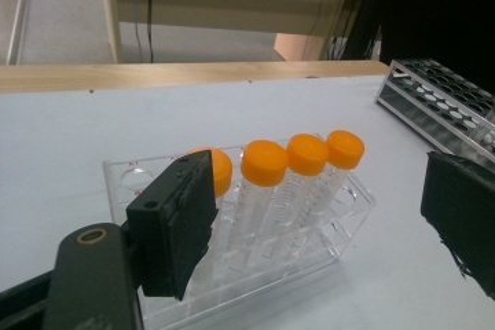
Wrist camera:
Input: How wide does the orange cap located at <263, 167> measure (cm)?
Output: The orange cap located at <263, 167>: about 1.9 cm.
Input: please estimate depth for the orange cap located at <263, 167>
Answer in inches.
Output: It's roughly 5.1 in from the lens.
